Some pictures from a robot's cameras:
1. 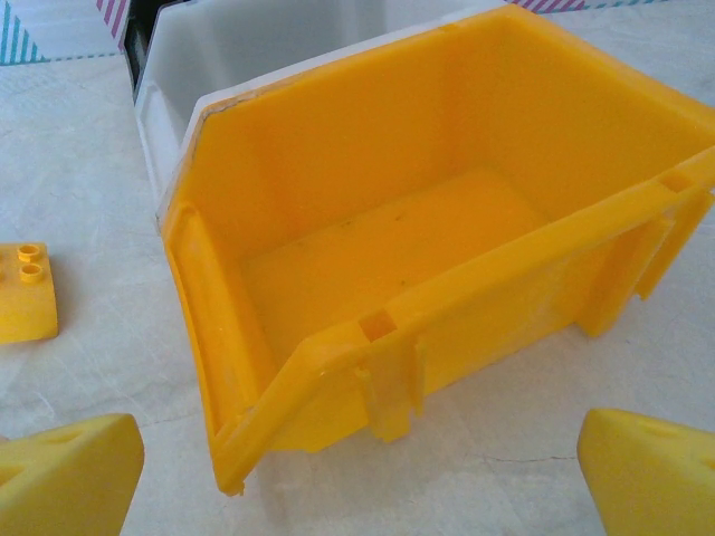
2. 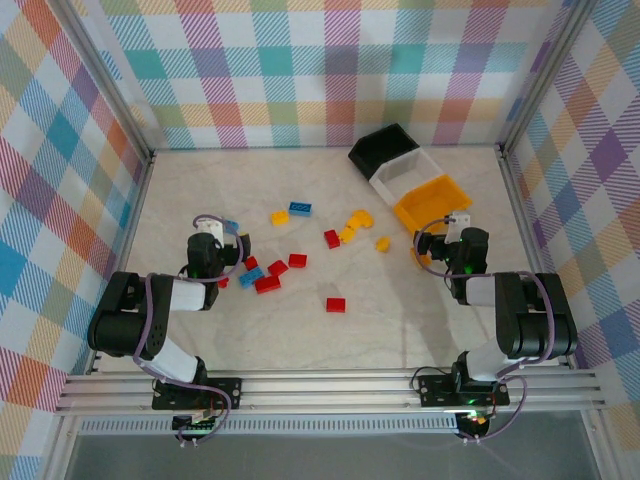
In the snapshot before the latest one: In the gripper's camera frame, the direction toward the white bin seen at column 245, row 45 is up.
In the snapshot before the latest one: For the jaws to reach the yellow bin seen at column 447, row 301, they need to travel 2.0 centimetres right, 2.1 centimetres up and 2.0 centimetres forward.
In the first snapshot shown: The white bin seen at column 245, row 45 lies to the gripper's left.
